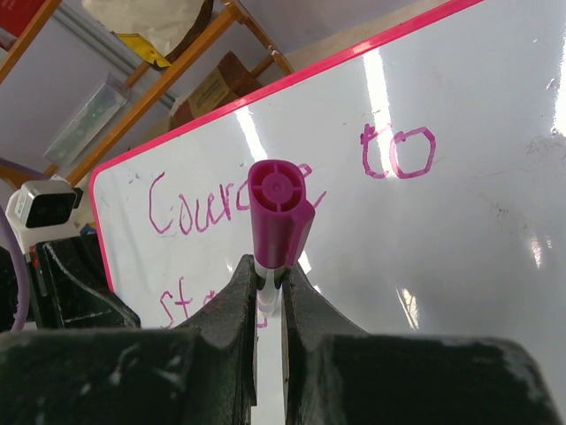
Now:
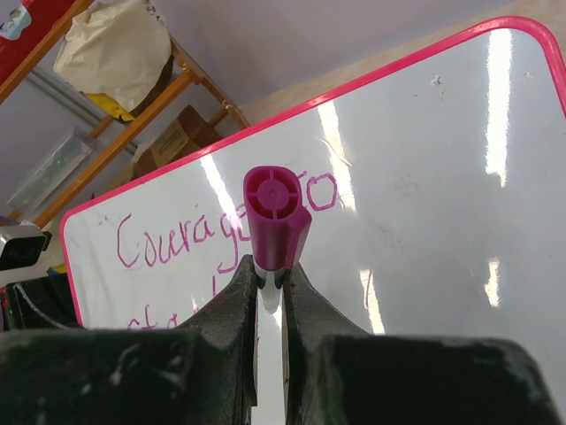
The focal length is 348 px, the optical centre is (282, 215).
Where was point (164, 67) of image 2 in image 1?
[203, 3]
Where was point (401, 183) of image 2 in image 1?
[536, 145]
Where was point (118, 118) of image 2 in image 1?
[153, 63]
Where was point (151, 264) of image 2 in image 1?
[186, 231]
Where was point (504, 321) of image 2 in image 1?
out of view
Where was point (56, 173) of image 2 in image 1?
[90, 124]
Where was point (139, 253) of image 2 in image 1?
[173, 218]
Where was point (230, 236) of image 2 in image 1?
hidden
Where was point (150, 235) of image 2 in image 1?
[186, 198]
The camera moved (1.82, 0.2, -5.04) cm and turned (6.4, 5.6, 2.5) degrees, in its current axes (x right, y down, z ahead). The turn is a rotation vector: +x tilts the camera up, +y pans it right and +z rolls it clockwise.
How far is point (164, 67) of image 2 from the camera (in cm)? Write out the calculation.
In image 1: (203, 3)
Lens distortion: small
Without the rotation = (203, 3) rotated by (-6.4, -5.6, -2.5) degrees = (164, 52)
Parallax in y = 52 - 67 = -15 px
Pixels from centre = 52 - 215 = -163 px
Depth = (focal length * move down - pixels from centre * move ahead) / parallax = (348 * 0.2 - (-163) * (-5.04)) / (-15) = (69.6 - 821.52) / (-15) = -751.92 / (-15) = 50.1 cm
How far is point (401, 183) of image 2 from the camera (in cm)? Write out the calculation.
In image 1: (536, 145)
Lens distortion: small
Without the rotation = (536, 145) rotated by (-6.4, -5.6, -2.5) degrees = (481, 178)
Parallax in x = 481 - 401 = 80 px
Pixels from centre = 481 - 282 = 199 px
Depth = (focal length * move right - pixels from centre * move ahead) / parallax = (348 * 1.82 - 199 * (-5.04)) / 80 = (633.36 - (-1002.96)) / 80 = 1636.32 / 80 = 20.5 cm
